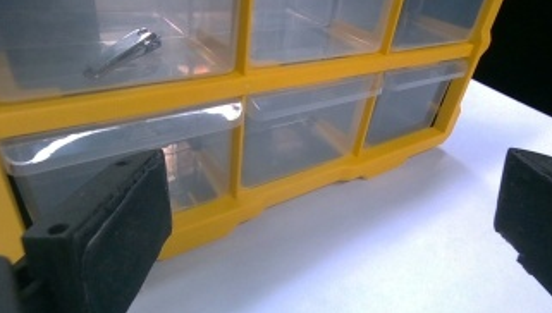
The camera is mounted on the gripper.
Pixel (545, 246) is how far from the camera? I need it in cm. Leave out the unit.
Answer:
7.7
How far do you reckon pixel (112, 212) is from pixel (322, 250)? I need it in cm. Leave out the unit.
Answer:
21.5
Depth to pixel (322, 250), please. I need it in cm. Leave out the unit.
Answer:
26.9
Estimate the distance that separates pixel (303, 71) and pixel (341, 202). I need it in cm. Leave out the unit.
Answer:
12.7
